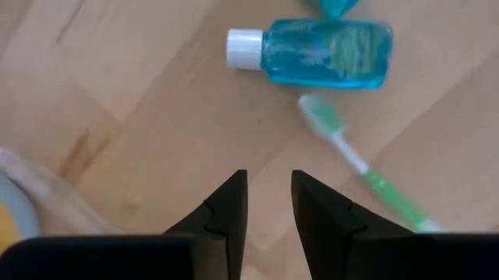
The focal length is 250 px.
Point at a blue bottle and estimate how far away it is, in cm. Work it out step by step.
Position in the image: (327, 53)
Opposite edges: (227, 49), (390, 53)
Apparent span = sqrt((390 - 227)^2 + (53 - 49)^2) = 163 px
Physical span: about 8.9 cm
Depth = focal length * physical span / apparent span = 250 * 8.9 / 163 = 13.7 cm
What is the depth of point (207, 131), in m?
0.171
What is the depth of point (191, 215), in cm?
6.6
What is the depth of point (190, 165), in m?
0.178
